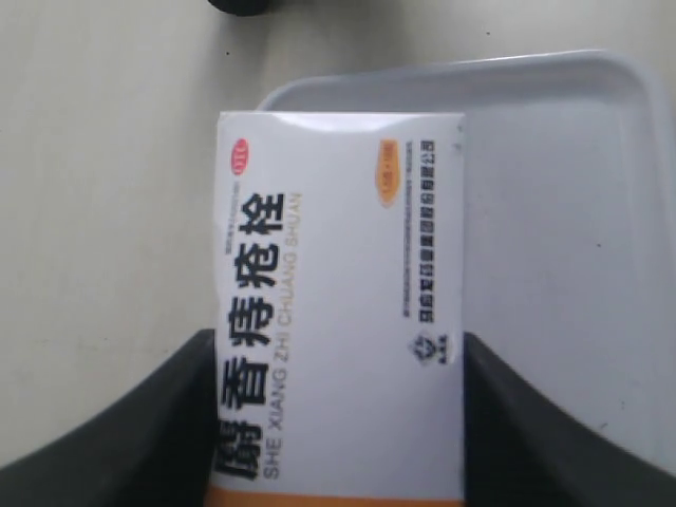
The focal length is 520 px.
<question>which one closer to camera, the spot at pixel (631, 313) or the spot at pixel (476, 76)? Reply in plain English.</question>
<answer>The spot at pixel (631, 313) is nearer.</answer>
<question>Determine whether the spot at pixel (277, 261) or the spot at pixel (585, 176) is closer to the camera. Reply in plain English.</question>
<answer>The spot at pixel (277, 261).</answer>
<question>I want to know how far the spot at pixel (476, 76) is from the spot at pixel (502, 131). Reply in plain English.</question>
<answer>I get 3.2 centimeters.</answer>
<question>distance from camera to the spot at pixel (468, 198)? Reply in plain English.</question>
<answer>23.9 centimeters or so.</answer>
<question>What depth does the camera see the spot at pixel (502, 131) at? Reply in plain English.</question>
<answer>About 24.5 centimeters from the camera.</answer>
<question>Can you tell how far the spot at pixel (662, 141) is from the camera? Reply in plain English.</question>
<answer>Estimated at 22.0 centimeters.</answer>
